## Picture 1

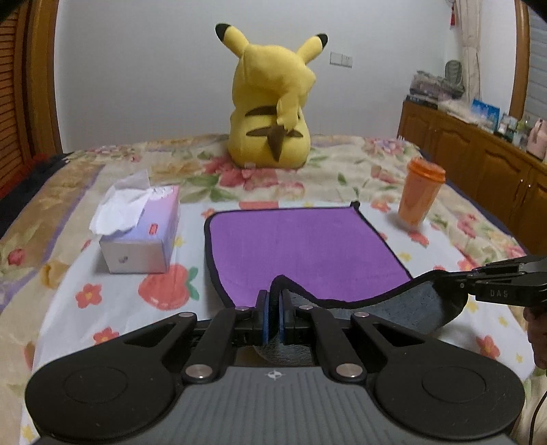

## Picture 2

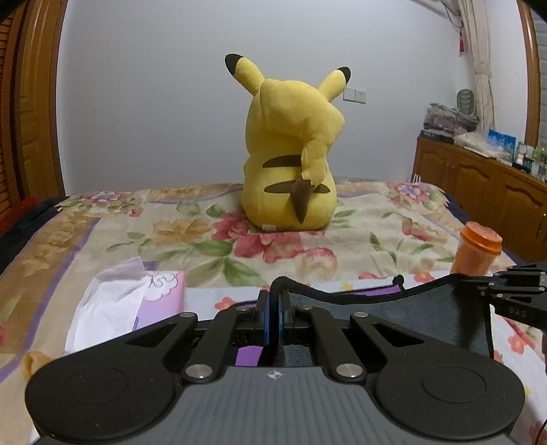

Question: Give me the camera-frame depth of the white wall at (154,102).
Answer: 1.242 meters

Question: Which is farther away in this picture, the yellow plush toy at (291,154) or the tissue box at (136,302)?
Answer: the yellow plush toy

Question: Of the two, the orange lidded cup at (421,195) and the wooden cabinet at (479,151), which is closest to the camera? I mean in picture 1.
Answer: the orange lidded cup

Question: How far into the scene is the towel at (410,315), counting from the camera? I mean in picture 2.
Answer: 0.220 meters

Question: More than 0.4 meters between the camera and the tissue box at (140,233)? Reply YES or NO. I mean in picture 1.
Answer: NO

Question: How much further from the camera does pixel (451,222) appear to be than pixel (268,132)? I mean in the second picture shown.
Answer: 0.201 meters

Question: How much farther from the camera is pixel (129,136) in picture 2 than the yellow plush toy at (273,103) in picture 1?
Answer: 0.690 meters

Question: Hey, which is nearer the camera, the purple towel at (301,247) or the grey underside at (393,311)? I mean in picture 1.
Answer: the grey underside

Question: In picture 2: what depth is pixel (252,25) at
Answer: 1.129 meters

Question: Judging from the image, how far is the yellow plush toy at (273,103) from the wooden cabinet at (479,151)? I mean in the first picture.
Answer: 1.283 meters

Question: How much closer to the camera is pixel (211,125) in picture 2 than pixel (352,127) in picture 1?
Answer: 0.354 meters

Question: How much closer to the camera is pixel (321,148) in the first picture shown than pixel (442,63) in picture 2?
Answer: 0.470 meters

